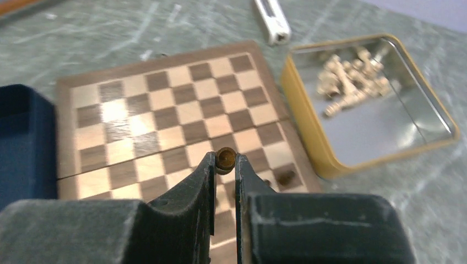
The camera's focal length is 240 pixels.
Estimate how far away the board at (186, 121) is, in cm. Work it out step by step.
Actual span ≈ 29.1 cm
Edges: (58, 129), (288, 116)
Apparent span = √((288 - 58)² + (129 - 116)²) = 230 px
Depth = focal length × actual span / apparent span = 240 × 29.1 / 230 = 30.4 cm
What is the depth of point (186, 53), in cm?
35.5
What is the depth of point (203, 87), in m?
0.332
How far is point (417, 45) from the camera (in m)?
0.439
